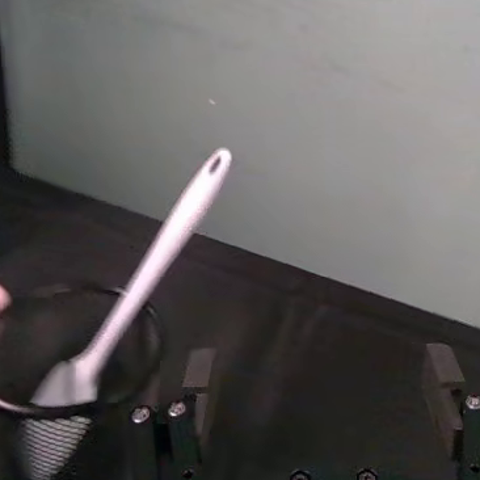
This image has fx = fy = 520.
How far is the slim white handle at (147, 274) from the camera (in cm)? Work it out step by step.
Physical size ≈ 14.2 cm
Opposite edges: (85, 372), (228, 150)
Size in the image = √((228 − 85)² + (372 − 150)²) = 264 px
Distance from the camera = focal length × physical size ÷ size in the image = 520 × 14.2 ÷ 264 = 28.0 cm
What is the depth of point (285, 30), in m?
0.742
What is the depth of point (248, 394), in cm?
36.8
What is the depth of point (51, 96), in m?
0.925
